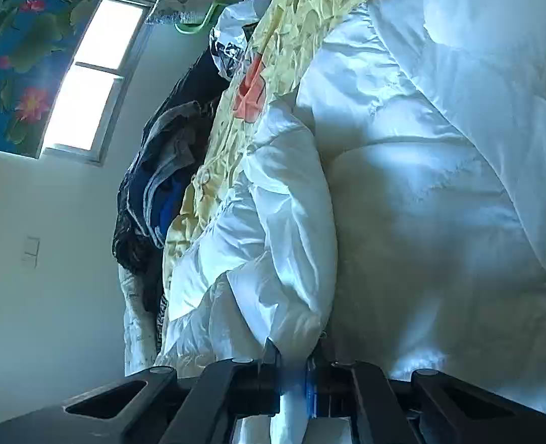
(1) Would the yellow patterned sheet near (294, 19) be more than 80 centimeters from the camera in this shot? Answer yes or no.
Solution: No.
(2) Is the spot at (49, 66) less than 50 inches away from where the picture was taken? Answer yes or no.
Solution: No.
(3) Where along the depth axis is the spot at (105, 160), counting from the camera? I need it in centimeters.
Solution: 197.5 centimeters.
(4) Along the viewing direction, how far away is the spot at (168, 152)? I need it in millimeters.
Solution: 674 millimeters.
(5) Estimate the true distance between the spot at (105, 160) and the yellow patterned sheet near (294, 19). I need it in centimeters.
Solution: 187.6 centimeters.
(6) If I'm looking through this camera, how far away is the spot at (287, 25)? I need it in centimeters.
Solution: 39.5 centimeters.
